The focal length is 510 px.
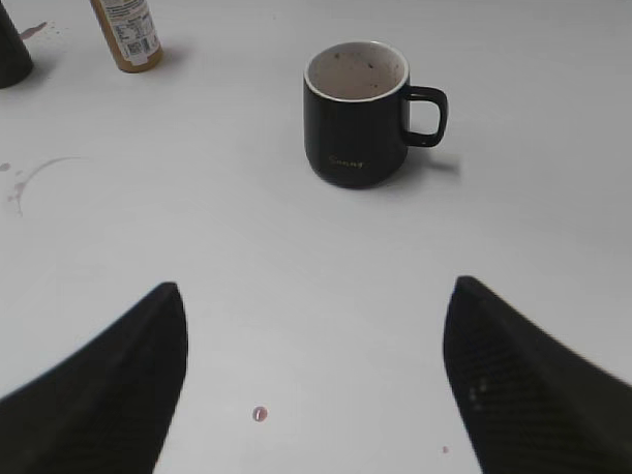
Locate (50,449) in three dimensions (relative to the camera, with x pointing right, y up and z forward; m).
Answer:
(-0.032, -0.026, 0.064)

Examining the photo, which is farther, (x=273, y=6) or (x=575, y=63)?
(x=273, y=6)

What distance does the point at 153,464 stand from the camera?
0.10 m

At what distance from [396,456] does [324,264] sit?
140 mm

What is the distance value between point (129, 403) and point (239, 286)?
0.942 feet

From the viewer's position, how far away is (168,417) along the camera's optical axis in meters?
0.11

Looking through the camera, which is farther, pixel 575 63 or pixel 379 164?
pixel 575 63

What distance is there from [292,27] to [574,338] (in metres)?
0.43

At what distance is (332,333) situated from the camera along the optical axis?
0.35 metres

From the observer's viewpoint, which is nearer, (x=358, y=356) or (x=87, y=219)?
(x=358, y=356)

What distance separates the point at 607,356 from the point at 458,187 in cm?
16.3

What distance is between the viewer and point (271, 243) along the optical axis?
39.7 cm

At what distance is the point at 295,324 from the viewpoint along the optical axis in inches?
14.00

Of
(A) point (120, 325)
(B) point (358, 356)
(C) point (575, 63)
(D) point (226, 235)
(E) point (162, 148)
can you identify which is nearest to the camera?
(A) point (120, 325)

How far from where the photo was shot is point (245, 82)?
1.701ft

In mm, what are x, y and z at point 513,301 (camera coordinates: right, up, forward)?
(138, -45, 357)

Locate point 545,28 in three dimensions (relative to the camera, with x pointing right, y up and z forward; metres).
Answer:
(0.250, 0.227, 0.545)

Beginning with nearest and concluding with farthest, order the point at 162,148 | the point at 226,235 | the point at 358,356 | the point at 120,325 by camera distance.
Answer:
the point at 120,325
the point at 358,356
the point at 226,235
the point at 162,148

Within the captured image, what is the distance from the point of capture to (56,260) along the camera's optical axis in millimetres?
398

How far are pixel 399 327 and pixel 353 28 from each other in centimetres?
36.7

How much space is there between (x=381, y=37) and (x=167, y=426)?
523 mm

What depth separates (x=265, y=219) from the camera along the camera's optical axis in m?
0.41

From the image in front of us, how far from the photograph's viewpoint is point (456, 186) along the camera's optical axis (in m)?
0.42
